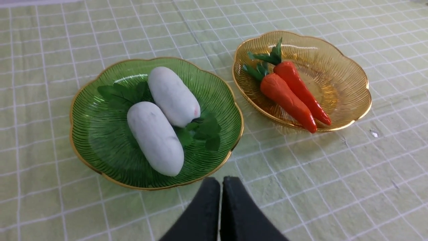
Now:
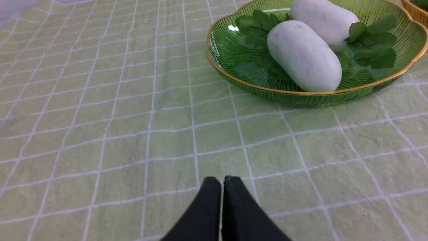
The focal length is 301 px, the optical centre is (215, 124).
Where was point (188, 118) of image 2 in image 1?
[57, 202]
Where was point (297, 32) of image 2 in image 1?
[150, 122]
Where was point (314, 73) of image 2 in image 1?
[162, 163]
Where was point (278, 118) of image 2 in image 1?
[137, 198]
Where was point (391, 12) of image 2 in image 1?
[222, 94]
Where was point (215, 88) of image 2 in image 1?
[81, 165]
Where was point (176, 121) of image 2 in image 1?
[45, 207]
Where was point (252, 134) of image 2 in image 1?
[115, 217]
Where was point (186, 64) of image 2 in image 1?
[50, 131]
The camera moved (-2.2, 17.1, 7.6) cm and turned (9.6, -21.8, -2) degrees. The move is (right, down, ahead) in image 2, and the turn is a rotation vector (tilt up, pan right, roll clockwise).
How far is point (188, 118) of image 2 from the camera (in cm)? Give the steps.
Same point in image 1: (57, 202)
Lens distortion: small
Corrected for the turn = (57, 202) rotated by (-9.6, 21.8, 2) degrees = (176, 243)
Shift in y = 243 - 118 = 125 px
Pixels from centre = 243 - 124 = 119 px
Depth = (focal length × move down - pixels from centre × move ahead) / shift = (301 × 17.1 - 119 × 7.6) / 125 = (5147.1 - 904.4) / 125 = 4242.7 / 125 = 33.9 cm
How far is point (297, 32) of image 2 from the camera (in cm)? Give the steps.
Same point in image 1: (150, 122)
Lens distortion: small
Corrected for the turn = (150, 122) rotated by (-9.6, 21.8, 2) degrees = (265, 173)
Shift in y = 173 - 32 = 141 px
Pixels from centre = 173 - 124 = 49 px
Depth = (focal length × move down - pixels from centre × move ahead) / shift = (301 × 17.1 - 49 × 7.6) / 141 = (5147.1 - 372.4) / 141 = 4774.7 / 141 = 33.9 cm
